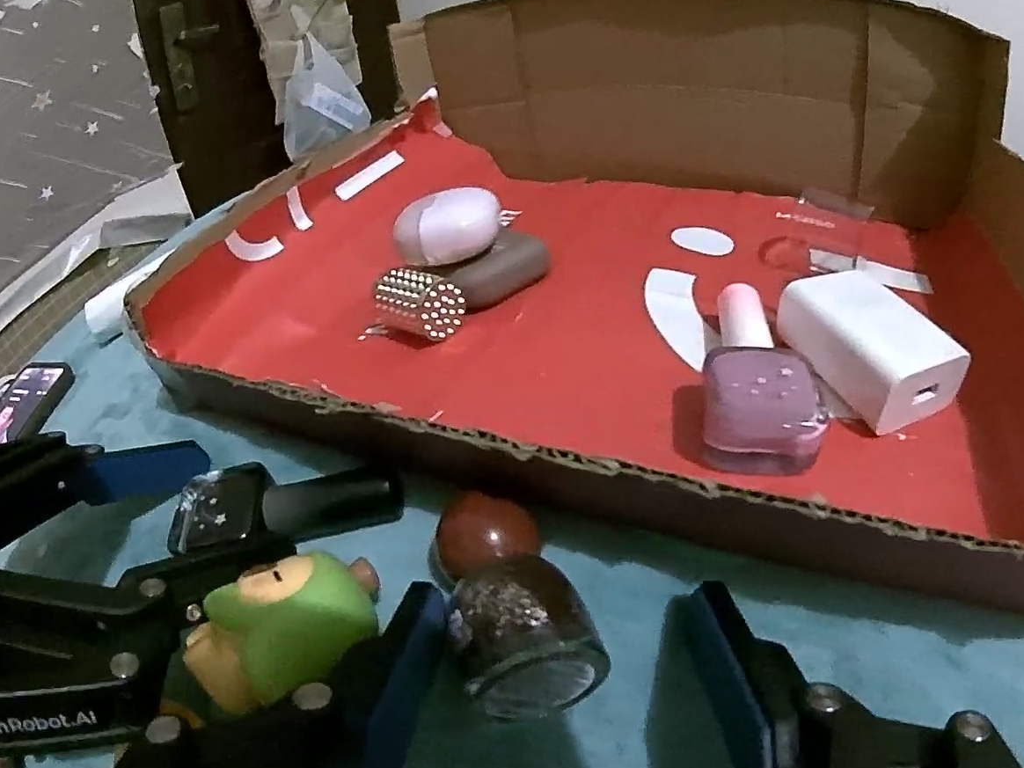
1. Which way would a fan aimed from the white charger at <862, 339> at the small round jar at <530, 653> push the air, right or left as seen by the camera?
Left.
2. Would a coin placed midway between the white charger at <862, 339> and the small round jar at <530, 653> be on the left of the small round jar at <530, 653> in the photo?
No.
